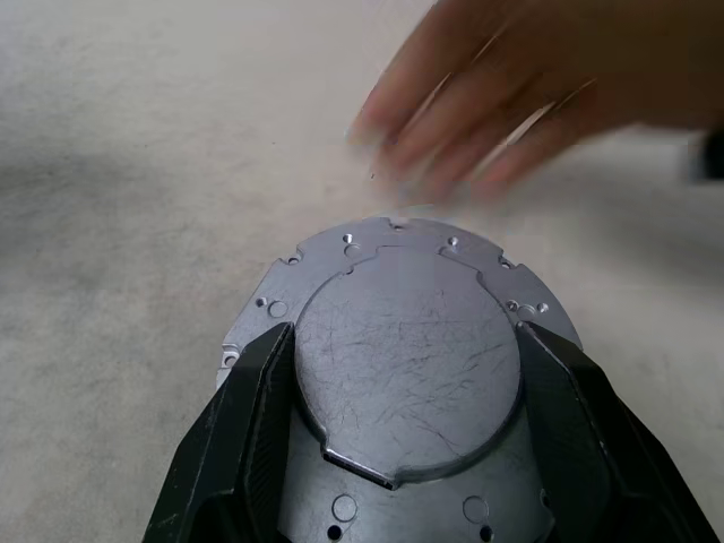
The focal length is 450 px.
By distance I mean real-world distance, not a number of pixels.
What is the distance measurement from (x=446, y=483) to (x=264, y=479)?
3.5cm

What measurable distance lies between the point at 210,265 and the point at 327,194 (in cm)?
5.7

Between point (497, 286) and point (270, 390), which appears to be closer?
point (270, 390)

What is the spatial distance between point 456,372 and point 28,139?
226 millimetres

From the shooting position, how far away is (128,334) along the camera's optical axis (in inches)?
5.66

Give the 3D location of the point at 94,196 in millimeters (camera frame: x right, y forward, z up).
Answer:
(-108, 185, 30)

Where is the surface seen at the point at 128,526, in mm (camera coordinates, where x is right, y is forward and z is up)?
(-55, 109, -63)

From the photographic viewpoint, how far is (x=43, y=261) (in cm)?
16.2

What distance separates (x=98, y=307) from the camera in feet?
0.49

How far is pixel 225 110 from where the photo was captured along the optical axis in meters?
0.23

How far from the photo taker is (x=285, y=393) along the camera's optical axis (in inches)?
3.49

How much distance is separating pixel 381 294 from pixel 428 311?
0.46 inches

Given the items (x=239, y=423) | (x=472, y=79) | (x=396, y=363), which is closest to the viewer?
(x=239, y=423)

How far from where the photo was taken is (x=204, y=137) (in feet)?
0.70

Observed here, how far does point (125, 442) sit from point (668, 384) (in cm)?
16.5

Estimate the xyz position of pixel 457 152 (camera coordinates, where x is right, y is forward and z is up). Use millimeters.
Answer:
(35, 151, 40)

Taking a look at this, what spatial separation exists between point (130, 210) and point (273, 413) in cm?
13.5

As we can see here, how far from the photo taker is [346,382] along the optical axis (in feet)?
0.31

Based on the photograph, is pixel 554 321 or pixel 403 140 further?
pixel 403 140

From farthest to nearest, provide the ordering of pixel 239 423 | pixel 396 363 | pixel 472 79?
pixel 472 79, pixel 396 363, pixel 239 423

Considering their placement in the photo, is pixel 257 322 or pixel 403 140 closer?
pixel 257 322

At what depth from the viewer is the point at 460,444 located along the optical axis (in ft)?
0.28

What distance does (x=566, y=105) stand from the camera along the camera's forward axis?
0.435 ft
